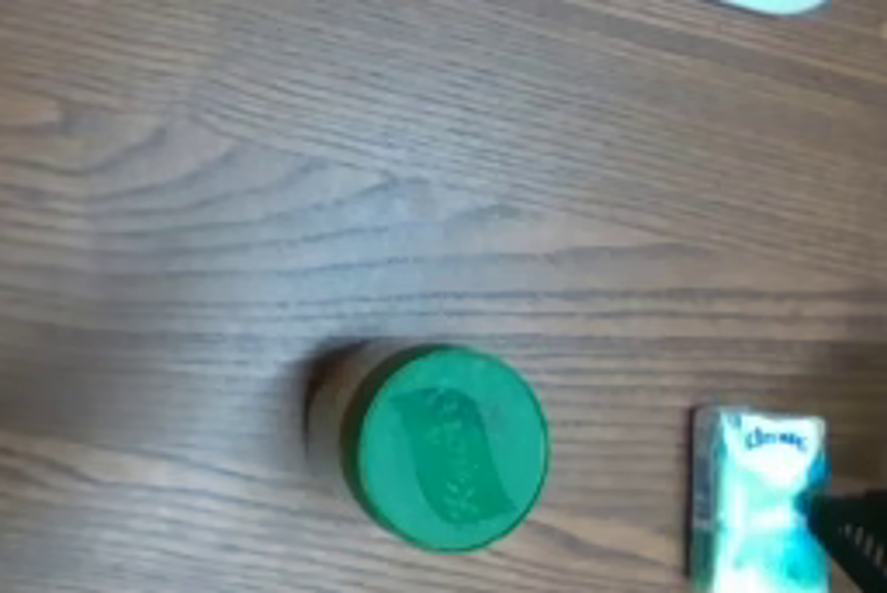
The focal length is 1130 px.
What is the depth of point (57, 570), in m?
0.410
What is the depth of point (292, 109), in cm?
45.2
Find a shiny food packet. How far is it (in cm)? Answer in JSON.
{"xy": [760, 452], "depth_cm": 46.9}
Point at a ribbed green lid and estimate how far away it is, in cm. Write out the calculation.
Position in the image: (445, 435)
Edge pixels: (344, 449), (549, 449)
Size in the image = 549 - 344 = 205 px
True size: about 6.8 cm
Distance from the camera = focal length * true size / size in the image = 1130 * 6.8 / 205 = 37.5 cm
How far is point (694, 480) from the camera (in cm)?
47.9
